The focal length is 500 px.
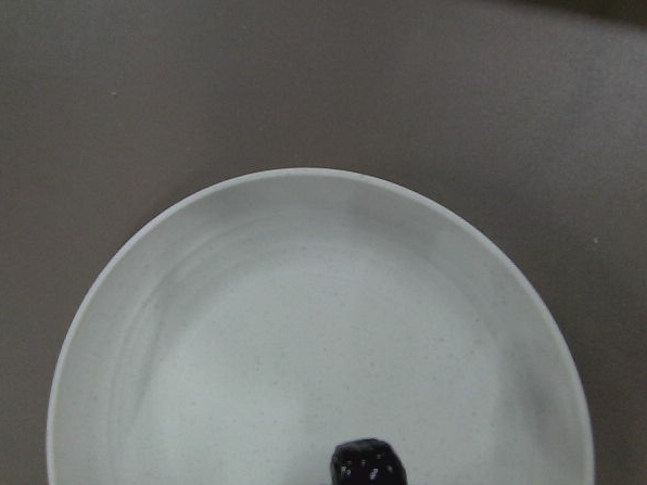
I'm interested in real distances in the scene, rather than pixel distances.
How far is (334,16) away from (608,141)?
0.126 meters

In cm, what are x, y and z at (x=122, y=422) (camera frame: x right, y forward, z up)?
(-8.5, 21.2, -7.6)

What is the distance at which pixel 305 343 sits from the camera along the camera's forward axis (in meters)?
0.207

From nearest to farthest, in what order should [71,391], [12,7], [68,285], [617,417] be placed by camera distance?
[617,417] → [71,391] → [68,285] → [12,7]

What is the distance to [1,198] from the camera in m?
0.245

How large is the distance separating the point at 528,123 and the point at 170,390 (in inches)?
7.31

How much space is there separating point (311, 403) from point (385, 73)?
0.468 feet

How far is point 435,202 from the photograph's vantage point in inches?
8.08

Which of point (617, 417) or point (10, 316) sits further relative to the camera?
point (10, 316)

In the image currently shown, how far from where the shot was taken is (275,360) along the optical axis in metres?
0.208

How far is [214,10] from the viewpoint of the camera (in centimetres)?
23.6

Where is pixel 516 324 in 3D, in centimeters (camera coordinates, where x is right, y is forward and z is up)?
(7.1, 18.6, -3.1)

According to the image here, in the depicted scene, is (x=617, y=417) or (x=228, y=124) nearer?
(x=617, y=417)

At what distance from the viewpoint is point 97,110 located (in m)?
0.241

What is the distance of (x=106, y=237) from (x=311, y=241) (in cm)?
9.7

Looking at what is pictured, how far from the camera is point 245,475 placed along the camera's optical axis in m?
0.205

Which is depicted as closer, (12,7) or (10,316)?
(10,316)

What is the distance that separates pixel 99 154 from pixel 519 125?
0.189m

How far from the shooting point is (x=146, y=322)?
0.215 metres

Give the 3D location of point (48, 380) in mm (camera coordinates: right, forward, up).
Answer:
(-125, 228, -63)

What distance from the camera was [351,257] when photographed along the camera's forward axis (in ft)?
0.678

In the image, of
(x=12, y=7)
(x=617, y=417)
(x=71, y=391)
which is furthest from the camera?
(x=12, y=7)

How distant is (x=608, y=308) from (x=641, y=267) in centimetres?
2.0
